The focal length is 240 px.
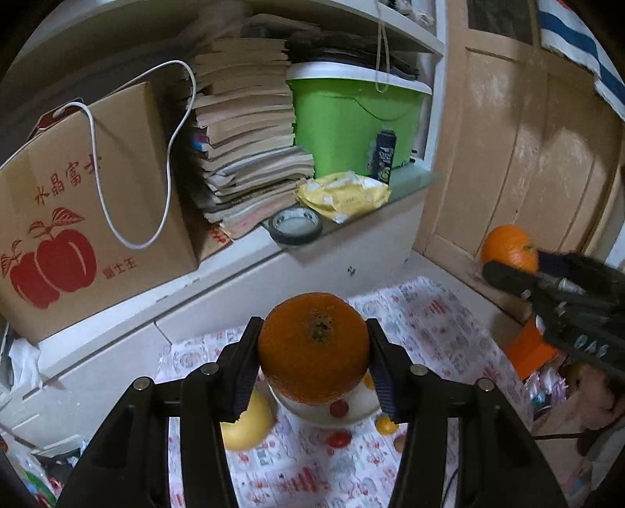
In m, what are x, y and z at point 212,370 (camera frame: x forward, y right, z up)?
(0.073, -0.035, -0.038)

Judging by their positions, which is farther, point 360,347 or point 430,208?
point 430,208

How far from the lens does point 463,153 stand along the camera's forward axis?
69.4 cm

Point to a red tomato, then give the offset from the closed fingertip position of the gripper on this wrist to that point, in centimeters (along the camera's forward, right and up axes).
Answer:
[338, 439], offset (11.3, 3.5, -19.3)

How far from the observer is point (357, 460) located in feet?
0.754

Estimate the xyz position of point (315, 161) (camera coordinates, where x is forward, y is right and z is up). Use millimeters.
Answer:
(460, 8, 201)

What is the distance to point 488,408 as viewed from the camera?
49mm

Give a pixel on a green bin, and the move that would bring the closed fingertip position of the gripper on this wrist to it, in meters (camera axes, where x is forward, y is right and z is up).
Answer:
[352, 117], offset (0.281, 0.081, 0.319)

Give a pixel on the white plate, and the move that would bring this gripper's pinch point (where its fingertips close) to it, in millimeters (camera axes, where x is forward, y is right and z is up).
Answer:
(361,406), offset (155, 71, -169)

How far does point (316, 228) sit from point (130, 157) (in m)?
0.290

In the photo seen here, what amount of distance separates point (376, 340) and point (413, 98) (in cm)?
64.6

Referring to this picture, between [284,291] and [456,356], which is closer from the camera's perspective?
[456,356]

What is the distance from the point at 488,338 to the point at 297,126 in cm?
55.9

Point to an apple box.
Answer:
(90, 211)

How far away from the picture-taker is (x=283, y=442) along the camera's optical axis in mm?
250

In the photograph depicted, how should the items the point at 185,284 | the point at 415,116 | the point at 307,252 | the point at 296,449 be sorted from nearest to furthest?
the point at 296,449 → the point at 185,284 → the point at 307,252 → the point at 415,116

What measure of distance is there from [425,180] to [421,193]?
123 mm

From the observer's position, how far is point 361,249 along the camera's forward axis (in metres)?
0.624

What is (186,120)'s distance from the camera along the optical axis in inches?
12.62

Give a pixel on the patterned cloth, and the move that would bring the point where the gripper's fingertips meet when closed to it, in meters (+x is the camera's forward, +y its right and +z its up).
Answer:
(430, 328), offset (0.247, 0.212, -0.086)

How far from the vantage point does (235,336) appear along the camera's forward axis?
37.3cm

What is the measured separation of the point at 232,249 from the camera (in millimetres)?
385
